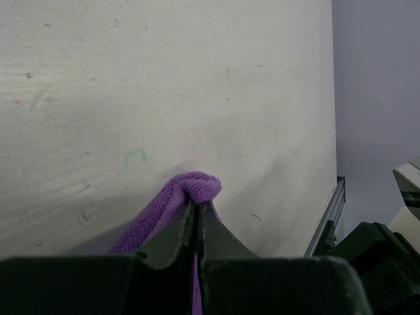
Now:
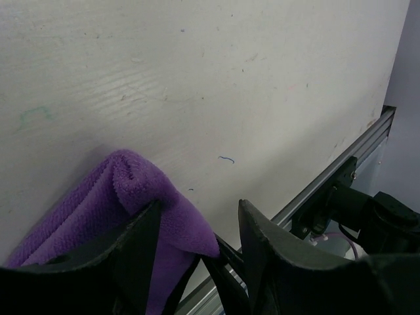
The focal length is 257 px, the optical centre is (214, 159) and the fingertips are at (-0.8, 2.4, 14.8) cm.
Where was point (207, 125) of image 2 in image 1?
[243, 182]
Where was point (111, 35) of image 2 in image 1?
[189, 95]
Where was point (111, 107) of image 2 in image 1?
[185, 156]
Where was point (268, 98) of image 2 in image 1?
[276, 161]
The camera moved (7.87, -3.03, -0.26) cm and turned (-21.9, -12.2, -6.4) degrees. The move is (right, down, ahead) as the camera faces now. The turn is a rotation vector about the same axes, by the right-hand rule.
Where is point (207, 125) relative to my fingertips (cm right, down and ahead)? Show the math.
Same point in image 1: (243, 182)
Lens distortion: small
Without the rotation = (243, 182) rotated by (21.9, 12.2, 6.4) degrees = (306, 87)
Shift in x = 306 - 207 = 99 px
Pixels from centre = 306 - 214 = 92 px
Depth = (focal length * move right - pixels from centre * move ahead) / shift = (257 * 7.87 - 92 * (-0.26)) / 99 = (2022.59 - (-23.92)) / 99 = 2046.51 / 99 = 20.7 cm
Right of the camera = (x - centre x) * depth / focal length = (207 - 214) * 20.7 / 257 = -0.6 cm
Down from the camera = (y - centre y) * depth / focal length = (125 - 159) * 20.7 / 257 = -2.7 cm
Offset = (right, down, depth) - fingertips = (-0.6, -2.7, 20.7) - (-0.8, 2.4, 14.8) = (0.2, -5.1, 5.9) cm
Between the fingers? no
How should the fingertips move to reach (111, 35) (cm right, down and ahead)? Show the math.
Same point in image 1: (189, 95)
Lens distortion: small
Without the rotation = (189, 95) rotated by (21.9, 12.2, 6.4) degrees = (260, -28)
Shift in x = 260 - 111 = 149 px
Pixels from centre = 260 - 214 = 46 px
Depth = (focal length * move right - pixels from centre * move ahead) / shift = (257 * 7.87 - 46 * (-0.26)) / 149 = (2022.59 - (-11.96)) / 149 = 2034.55 / 149 = 13.7 cm
Right of the camera = (x - centre x) * depth / focal length = (111 - 214) * 13.7 / 257 = -5.5 cm
Down from the camera = (y - centre y) * depth / focal length = (35 - 159) * 13.7 / 257 = -6.6 cm
Offset = (right, down, depth) - fingertips = (-5.5, -6.6, 13.7) - (-0.8, 2.4, 14.8) = (-4.7, -9.0, -1.1) cm
Between the fingers? no
